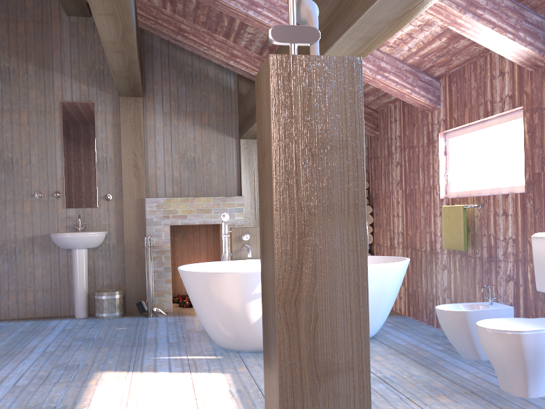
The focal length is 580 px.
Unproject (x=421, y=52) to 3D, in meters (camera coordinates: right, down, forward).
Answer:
(1.21, -1.23, 4.73)

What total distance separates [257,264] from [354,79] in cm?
397

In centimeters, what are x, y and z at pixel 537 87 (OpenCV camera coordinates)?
(171, -75, 374)

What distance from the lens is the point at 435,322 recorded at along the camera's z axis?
17.3 ft

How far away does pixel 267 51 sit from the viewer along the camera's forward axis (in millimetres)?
6174

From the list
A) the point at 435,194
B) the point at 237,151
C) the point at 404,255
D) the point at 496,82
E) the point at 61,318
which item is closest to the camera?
the point at 496,82

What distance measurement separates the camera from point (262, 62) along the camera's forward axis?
6.39m

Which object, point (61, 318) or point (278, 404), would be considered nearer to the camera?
point (278, 404)

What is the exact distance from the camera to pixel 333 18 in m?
3.19

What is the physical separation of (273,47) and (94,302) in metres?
3.47

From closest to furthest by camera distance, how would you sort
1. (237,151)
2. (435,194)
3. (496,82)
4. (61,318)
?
1. (496,82)
2. (435,194)
3. (61,318)
4. (237,151)

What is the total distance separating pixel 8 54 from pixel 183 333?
3.73 m

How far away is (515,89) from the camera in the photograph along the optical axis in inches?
157

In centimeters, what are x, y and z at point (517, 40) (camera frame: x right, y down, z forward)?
(149, -100, 353)

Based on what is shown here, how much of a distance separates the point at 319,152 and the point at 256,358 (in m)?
3.04

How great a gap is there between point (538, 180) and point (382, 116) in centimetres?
289

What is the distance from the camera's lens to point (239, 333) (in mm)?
4393

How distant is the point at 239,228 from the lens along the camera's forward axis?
550 cm

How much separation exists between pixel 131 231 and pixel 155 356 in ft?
8.14

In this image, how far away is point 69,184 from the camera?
6627 millimetres

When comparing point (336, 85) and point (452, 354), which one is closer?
point (336, 85)

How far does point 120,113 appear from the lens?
669cm

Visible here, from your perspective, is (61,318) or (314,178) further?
(61,318)
